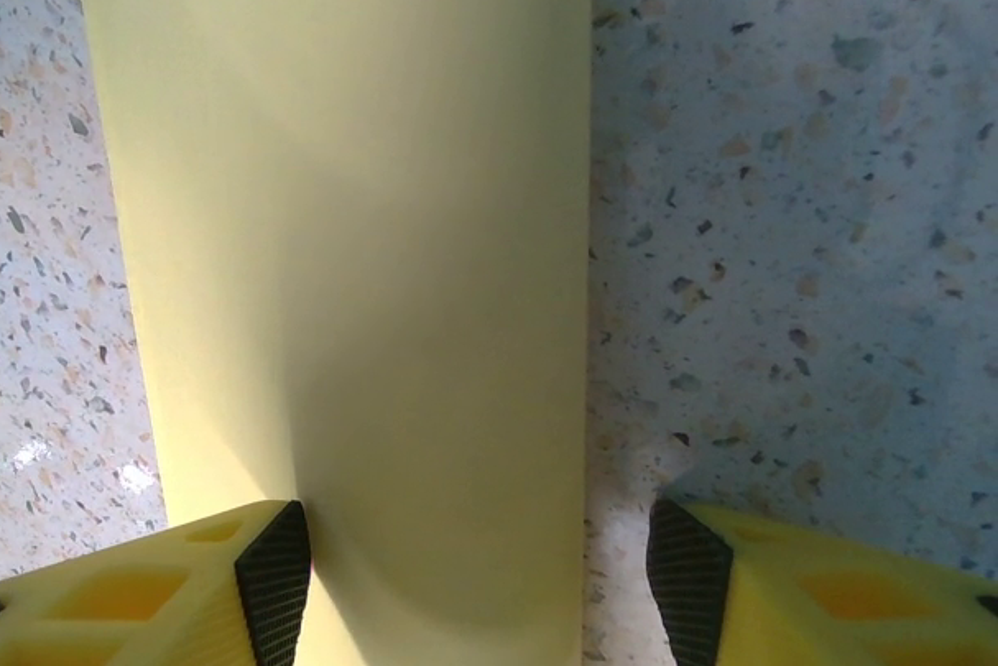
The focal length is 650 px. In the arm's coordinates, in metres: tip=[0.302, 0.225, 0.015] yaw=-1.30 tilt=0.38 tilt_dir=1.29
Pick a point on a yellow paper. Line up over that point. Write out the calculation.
Yellow paper: pixel (342, 81)
Going straight down, the gripper lands at: (483, 533)
Error right in the image ≈ -0.017 m
Error up in the image ≈ 0.063 m
Image right, in the arm's axes = (cos(yaw), sin(yaw)) = (cos(-1.30), sin(-1.30)) = (0.267, -0.964)
Image up, in the arm's axes = (-sin(yaw), cos(yaw)) = (0.964, 0.267)
Move = error right * image right + error up * image up = -0.017 * (0.267, -0.964) + 0.063 * (0.964, 0.267) = (0.056, 0.033) m
Goal = tip + move = (0.302, 0.225) + (0.056, 0.033) = (0.358, 0.258) m
Length of the move = sqrt(0.056^2 + 0.033^2) = 0.065 m
Already lined up (within 0.02 m)? 0.065 >= 0.02, so no
